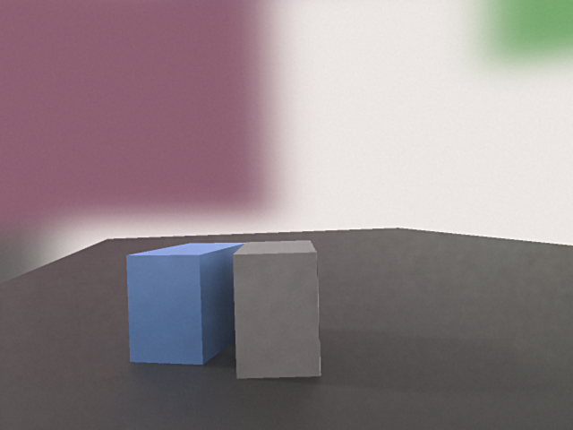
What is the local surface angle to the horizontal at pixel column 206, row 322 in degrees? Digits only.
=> 90
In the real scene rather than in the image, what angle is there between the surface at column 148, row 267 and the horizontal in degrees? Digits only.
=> 90
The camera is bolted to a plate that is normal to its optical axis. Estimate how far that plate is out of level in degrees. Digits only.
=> 89
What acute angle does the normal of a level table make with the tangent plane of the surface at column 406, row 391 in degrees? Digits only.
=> 90
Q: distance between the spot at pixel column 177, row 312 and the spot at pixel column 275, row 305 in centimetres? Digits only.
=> 7
